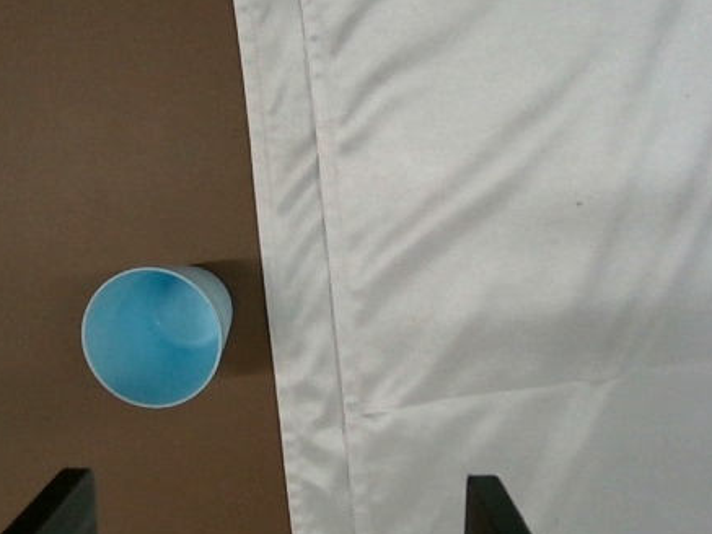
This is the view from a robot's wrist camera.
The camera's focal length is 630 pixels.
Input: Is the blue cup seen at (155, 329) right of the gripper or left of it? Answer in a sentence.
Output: With respect to the fingers, the blue cup seen at (155, 329) is located on the left.
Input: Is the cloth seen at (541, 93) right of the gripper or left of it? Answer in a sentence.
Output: With respect to the fingers, the cloth seen at (541, 93) is located on the right.
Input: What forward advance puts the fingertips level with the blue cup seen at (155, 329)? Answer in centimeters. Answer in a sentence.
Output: Moving straight along its axis, the tool tip reaches the level of the blue cup seen at (155, 329) after 25.2 cm.
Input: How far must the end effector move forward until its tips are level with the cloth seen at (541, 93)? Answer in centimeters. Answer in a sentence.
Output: The remaining forward travel before the fingers are even with the cloth seen at (541, 93) is 23.7 cm.
